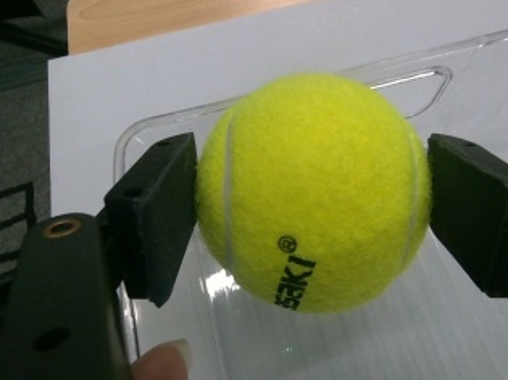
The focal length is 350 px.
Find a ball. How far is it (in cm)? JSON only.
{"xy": [313, 192], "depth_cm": 8.3}
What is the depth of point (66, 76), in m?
0.218
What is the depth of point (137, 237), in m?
0.075
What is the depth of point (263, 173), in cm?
8.6
